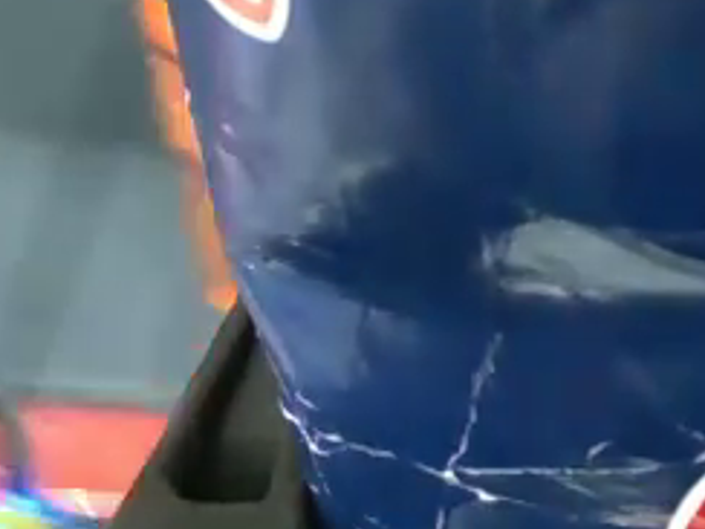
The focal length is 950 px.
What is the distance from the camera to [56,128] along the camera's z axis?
1.419 feet

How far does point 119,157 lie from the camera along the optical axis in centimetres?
42.3

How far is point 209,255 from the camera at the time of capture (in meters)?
0.392

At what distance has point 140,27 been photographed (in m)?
0.469

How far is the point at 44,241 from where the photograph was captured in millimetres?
398

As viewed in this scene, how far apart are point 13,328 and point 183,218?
7.7cm

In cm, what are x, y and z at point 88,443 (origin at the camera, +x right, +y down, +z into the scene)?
(-9.5, 6.6, 36.5)

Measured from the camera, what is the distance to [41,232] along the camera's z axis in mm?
400

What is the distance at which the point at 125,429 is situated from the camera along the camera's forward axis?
1.180 feet

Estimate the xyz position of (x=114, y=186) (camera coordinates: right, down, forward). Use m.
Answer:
(-0.098, -0.033, 0.413)

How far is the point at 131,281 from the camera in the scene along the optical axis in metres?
0.386

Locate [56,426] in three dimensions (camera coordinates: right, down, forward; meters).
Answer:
(-0.106, 0.059, 0.363)

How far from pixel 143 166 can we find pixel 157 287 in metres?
0.064

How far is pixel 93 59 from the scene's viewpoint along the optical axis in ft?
1.496
